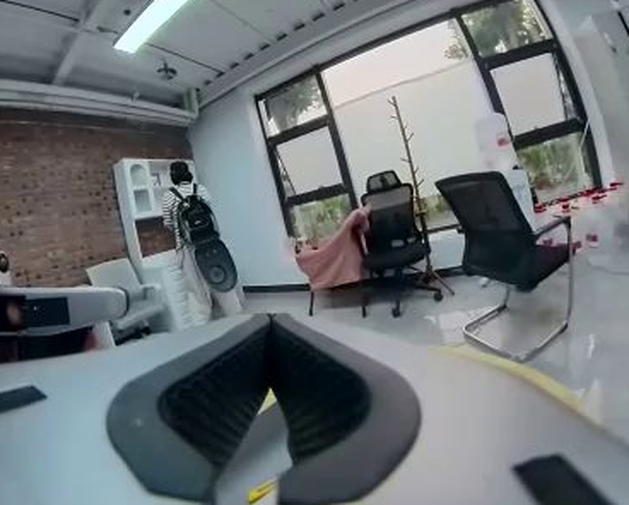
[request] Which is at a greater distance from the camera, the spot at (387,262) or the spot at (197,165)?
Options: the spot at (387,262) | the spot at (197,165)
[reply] the spot at (197,165)
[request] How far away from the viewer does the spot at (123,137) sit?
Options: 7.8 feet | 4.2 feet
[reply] 7.8 feet
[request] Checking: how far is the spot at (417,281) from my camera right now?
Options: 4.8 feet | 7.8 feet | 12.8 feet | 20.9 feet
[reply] 7.8 feet
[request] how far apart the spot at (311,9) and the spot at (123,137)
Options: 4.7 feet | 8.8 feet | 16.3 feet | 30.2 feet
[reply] 8.8 feet
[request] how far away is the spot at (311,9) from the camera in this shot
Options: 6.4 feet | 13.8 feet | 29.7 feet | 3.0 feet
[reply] 6.4 feet
